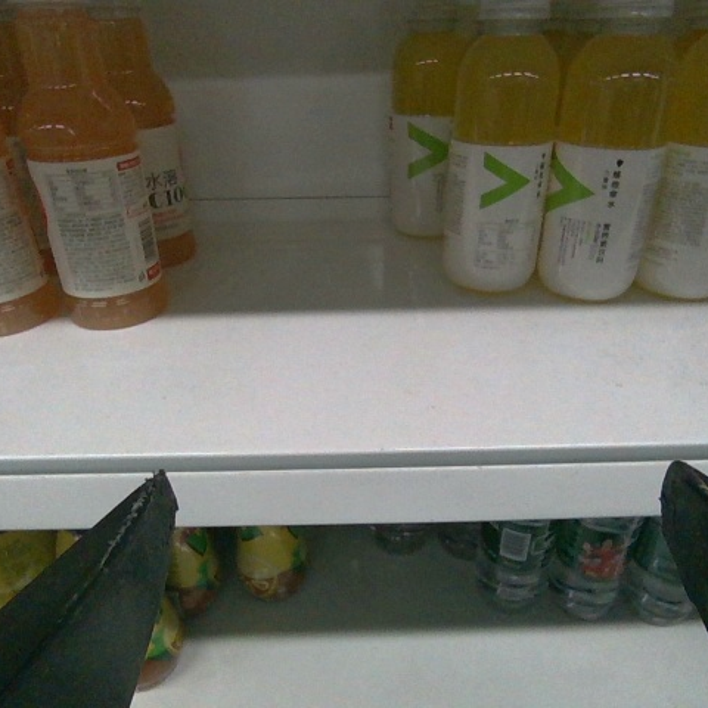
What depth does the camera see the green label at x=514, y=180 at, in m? About 0.369 m
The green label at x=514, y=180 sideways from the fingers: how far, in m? Right 0.089 m
